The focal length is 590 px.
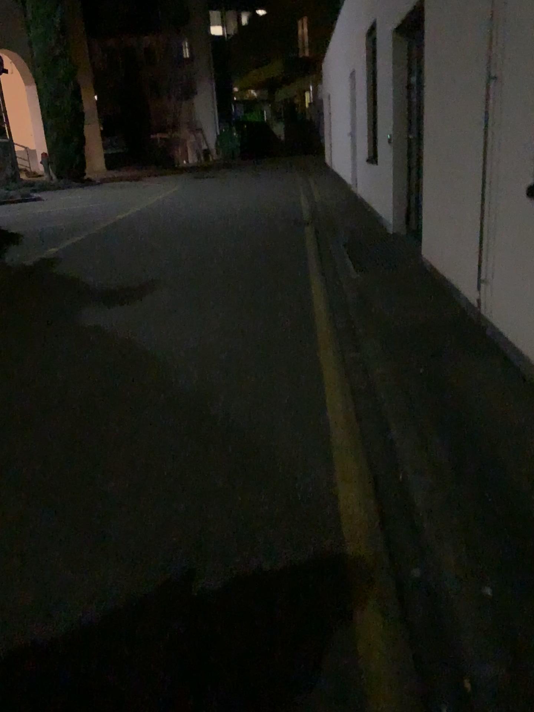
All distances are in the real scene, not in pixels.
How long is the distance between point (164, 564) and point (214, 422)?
3.35ft

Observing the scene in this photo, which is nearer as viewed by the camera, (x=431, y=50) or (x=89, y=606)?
(x=89, y=606)

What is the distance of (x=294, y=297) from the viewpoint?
16.0ft

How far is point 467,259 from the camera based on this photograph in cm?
382

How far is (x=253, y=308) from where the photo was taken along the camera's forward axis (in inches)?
183

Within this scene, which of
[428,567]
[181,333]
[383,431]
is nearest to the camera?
[428,567]

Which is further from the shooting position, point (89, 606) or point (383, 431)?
point (383, 431)

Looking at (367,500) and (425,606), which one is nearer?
(425,606)

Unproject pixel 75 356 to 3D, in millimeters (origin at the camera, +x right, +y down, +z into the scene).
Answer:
(-1254, 51, 3871)

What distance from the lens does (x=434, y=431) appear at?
2.65 m

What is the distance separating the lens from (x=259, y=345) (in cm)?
392

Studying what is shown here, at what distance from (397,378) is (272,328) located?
121cm

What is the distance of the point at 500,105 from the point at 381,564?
241cm

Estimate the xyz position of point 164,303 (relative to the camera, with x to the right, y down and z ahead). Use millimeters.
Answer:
(-846, -374, 4895)

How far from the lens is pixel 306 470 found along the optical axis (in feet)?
8.06

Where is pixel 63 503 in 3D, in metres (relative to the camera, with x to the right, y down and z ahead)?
(-0.80, 0.61, 2.33)

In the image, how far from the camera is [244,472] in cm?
246

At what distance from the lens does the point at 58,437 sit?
9.38 ft

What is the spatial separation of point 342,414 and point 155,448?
0.92 m

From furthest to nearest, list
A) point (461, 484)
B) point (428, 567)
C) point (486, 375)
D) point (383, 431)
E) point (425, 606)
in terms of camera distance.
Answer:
point (486, 375) > point (383, 431) > point (461, 484) > point (428, 567) > point (425, 606)

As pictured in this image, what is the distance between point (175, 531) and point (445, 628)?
962mm

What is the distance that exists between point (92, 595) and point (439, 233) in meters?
3.70

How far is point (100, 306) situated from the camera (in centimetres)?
488
